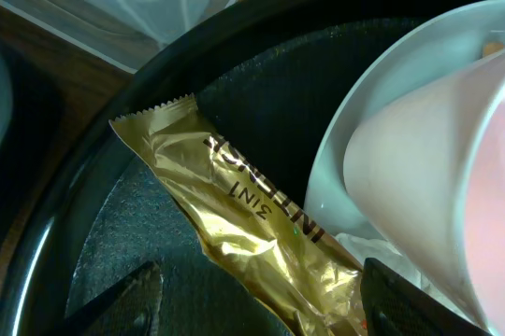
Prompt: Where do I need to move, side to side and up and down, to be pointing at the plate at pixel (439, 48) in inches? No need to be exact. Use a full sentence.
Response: To point right at the plate at pixel (439, 48), I need to shift 3 in right and 2 in up.

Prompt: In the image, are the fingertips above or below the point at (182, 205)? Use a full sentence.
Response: The fingertips appear below the point at (182, 205) in the image.

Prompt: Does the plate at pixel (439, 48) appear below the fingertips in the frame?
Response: No.

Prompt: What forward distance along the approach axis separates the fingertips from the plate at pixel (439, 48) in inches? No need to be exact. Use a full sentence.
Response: Depth-wise, along the approach, the plate at pixel (439, 48) lies in front of the fingers by 3 in.

